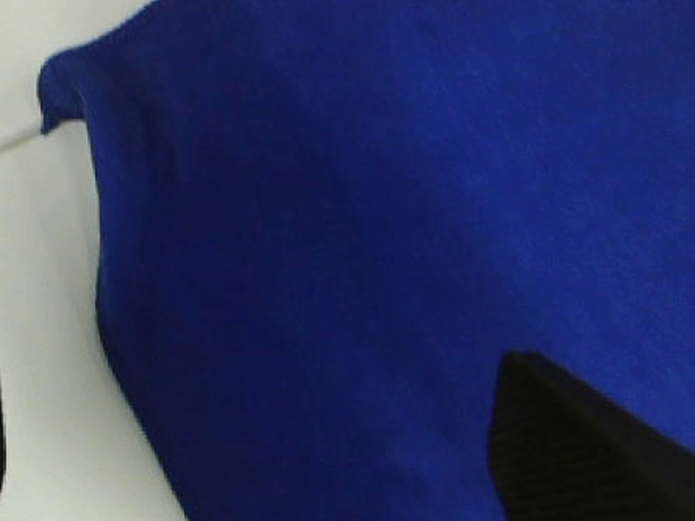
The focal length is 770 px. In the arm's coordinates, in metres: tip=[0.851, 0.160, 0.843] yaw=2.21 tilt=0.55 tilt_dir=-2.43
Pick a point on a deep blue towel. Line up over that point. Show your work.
Deep blue towel: pixel (402, 150)
Where the gripper would land: (253, 384)
Error right in the picture ~ 0.046 m
Error up in the picture ~ 0.074 m
Picture right, in the arm's axes = (cos(yaw), sin(yaw)) = (cos(2.21), sin(2.21)) = (-0.597, 0.803)
Picture up, in the arm's axes = (-sin(yaw), cos(yaw)) = (-0.803, -0.597)
Move = error right * picture right + error up * picture up = 0.046 * (-0.597, 0.803) + 0.074 * (-0.803, -0.597) = (-0.087, -0.007) m
Target = tip + move = (0.851, 0.160) + (-0.087, -0.007) = (0.764, 0.153) m
Distance to move = sqrt((-0.087)**2 + (-0.007)**2) = 0.087 m
Lined up already (within 0.02 m)? 0.087 >= 0.02, so no
